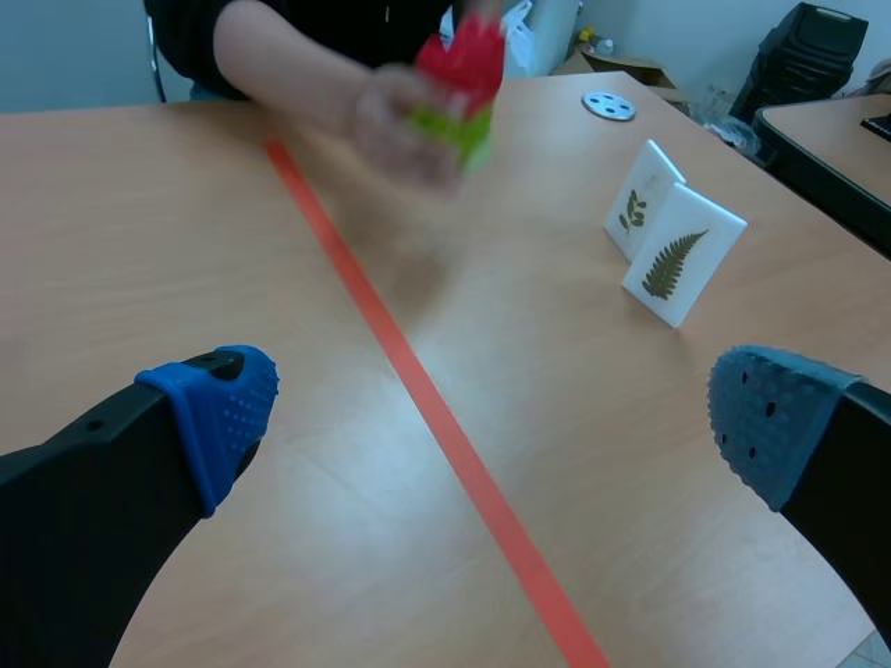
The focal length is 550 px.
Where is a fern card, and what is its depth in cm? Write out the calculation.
Position in the image: (691, 235)
Edges: (644, 304), (711, 202)
Span in pixels = √((711 - 644)² + (304 - 202)²) = 122 px
True span ≈ 10.4 cm
Depth = focal length · true span / span in pixels = 550 · 10.4 / 122 = 46.9 cm
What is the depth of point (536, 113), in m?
0.69
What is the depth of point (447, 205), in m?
0.53
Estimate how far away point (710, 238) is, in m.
0.42
